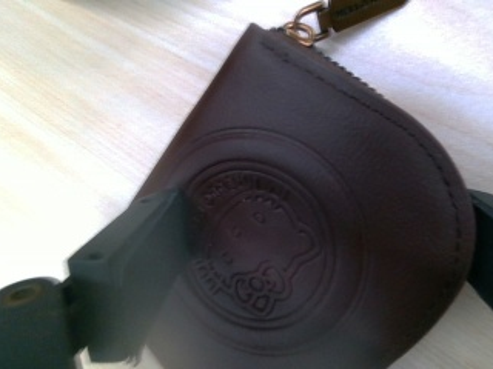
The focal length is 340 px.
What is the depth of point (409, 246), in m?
0.079
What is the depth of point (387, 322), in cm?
8.5
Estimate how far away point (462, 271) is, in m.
0.077
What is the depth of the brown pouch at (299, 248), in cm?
9.0
